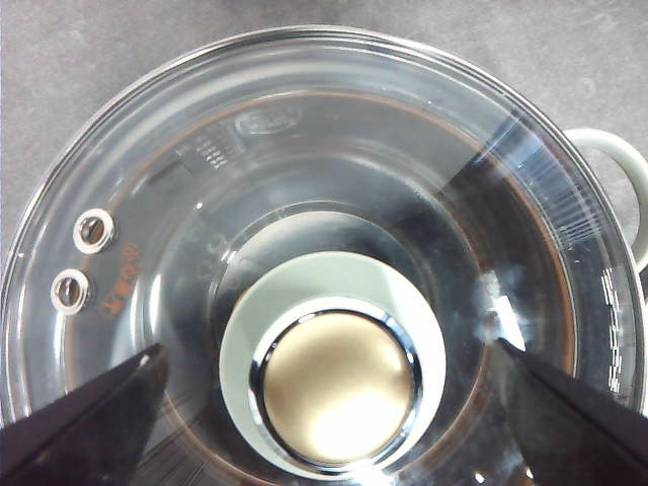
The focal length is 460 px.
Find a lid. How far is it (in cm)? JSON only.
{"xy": [320, 212], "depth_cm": 26.4}
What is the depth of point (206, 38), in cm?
31.8
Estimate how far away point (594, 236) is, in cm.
18.6
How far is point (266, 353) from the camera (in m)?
0.119
